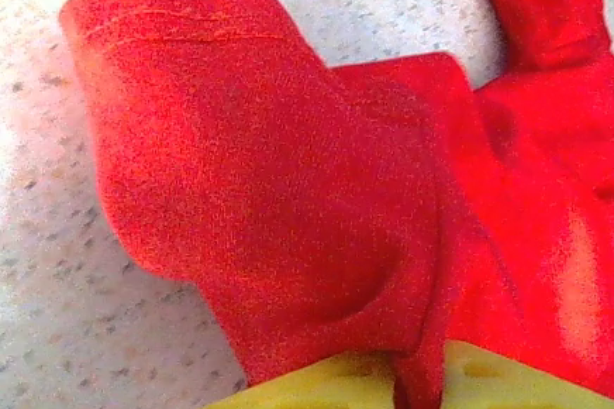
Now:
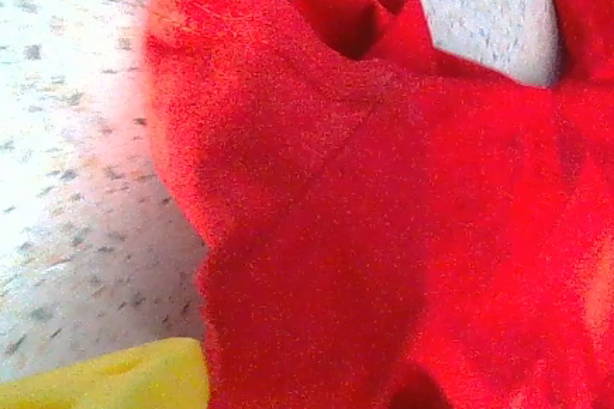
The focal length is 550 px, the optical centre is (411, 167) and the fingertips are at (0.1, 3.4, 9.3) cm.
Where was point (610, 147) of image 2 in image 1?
[573, 132]
